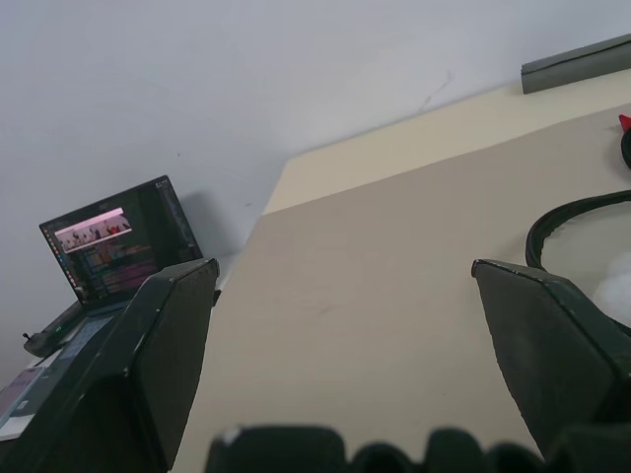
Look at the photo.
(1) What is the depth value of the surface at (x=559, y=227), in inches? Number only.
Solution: 12.2
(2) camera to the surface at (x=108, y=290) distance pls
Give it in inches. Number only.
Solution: 33.6
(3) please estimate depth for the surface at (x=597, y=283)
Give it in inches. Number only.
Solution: 9.6
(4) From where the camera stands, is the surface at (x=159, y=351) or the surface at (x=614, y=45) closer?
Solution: surface at (x=159, y=351)
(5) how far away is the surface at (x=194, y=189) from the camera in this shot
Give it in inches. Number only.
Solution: 32.8
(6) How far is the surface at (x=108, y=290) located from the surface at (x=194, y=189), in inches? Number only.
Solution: 11.6
